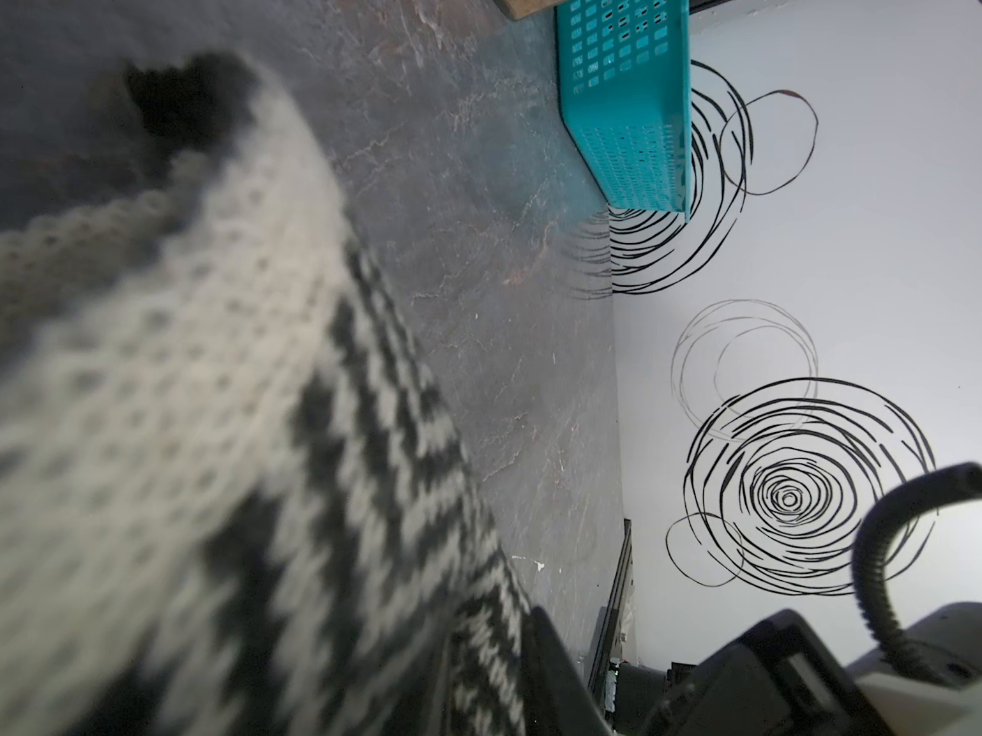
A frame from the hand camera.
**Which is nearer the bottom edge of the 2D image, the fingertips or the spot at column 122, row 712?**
the spot at column 122, row 712

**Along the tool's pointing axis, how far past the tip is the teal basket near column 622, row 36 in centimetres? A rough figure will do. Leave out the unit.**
35

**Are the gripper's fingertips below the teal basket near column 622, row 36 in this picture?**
yes

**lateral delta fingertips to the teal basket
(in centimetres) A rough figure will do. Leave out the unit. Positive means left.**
-11

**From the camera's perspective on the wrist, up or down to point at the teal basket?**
up

